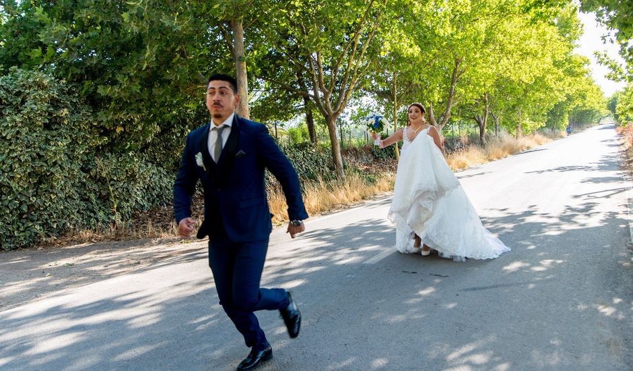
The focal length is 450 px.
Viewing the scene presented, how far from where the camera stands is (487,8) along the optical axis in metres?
21.5

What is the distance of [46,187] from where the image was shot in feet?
30.1

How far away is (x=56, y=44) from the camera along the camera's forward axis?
30.9 ft

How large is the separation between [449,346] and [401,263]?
2.48 m

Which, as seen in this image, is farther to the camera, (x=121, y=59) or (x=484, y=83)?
(x=484, y=83)

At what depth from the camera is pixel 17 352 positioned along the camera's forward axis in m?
3.91

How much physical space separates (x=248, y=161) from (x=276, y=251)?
14.2 ft

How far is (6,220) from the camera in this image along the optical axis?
8805 mm

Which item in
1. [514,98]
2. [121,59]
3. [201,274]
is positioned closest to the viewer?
[201,274]

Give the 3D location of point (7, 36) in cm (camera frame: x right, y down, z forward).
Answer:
(-767, -370, 1125)

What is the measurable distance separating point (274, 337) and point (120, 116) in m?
8.33

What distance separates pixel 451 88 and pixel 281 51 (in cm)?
1287

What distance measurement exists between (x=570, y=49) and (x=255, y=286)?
4673 cm

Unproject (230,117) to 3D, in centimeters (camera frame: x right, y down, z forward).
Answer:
(-61, -49, 322)

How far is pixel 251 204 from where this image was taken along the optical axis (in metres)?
3.15

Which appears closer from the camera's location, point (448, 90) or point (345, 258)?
point (345, 258)

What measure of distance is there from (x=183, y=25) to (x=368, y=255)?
5744 millimetres

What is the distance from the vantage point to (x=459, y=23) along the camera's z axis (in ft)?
68.9

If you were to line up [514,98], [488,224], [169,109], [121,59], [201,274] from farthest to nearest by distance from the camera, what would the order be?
[514,98] > [169,109] > [121,59] > [488,224] > [201,274]

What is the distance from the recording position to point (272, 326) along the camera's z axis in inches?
165

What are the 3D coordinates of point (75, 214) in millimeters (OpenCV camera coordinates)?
(-5245, 623, 9867)

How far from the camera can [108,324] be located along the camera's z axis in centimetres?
450

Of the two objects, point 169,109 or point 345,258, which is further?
point 169,109
